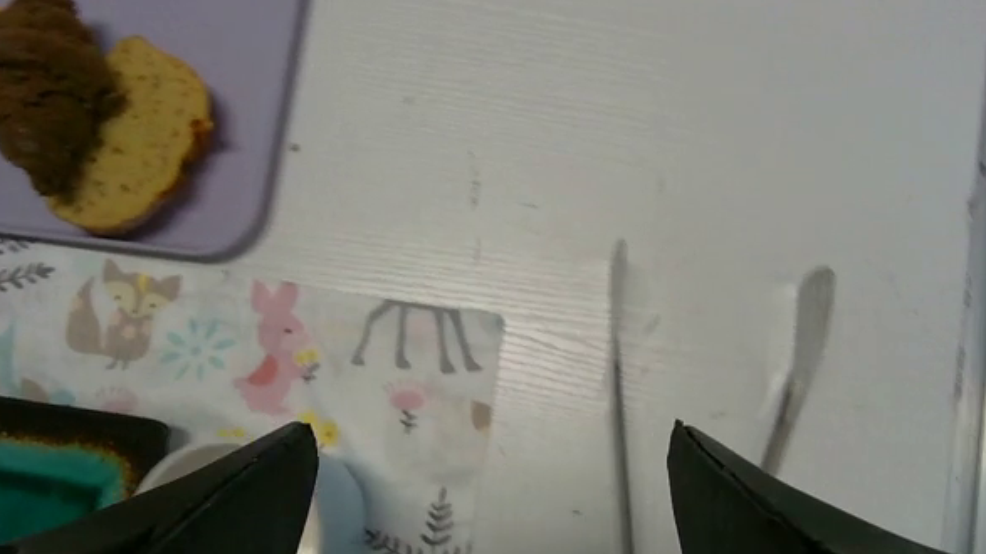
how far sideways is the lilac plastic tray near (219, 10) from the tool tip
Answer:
left by 180mm
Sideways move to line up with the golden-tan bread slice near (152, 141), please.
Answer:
left by 202mm
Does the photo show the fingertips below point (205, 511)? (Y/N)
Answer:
N
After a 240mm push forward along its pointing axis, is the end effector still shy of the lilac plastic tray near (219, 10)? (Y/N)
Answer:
Y
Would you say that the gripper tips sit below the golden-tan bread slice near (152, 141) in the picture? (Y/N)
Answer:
Y
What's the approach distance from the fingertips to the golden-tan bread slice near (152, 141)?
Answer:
246mm
